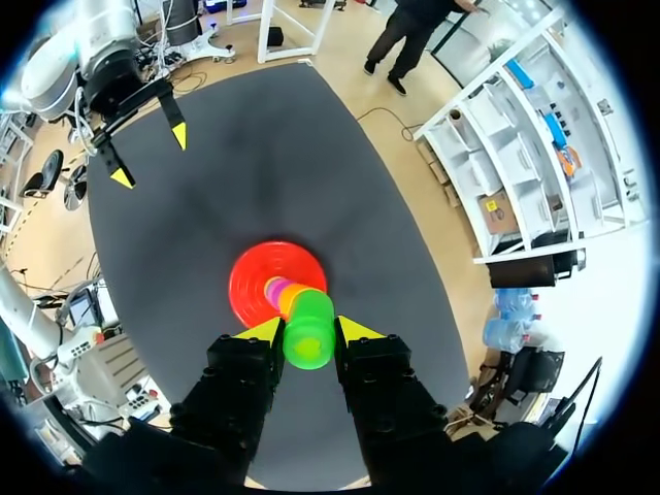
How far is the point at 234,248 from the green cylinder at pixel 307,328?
321 millimetres

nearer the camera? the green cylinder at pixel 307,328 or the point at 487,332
the green cylinder at pixel 307,328

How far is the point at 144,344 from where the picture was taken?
297 millimetres

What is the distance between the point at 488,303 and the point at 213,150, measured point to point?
2155 millimetres

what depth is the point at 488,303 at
1434 millimetres

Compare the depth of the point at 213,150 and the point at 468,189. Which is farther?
the point at 468,189

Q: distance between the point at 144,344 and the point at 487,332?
2200 millimetres

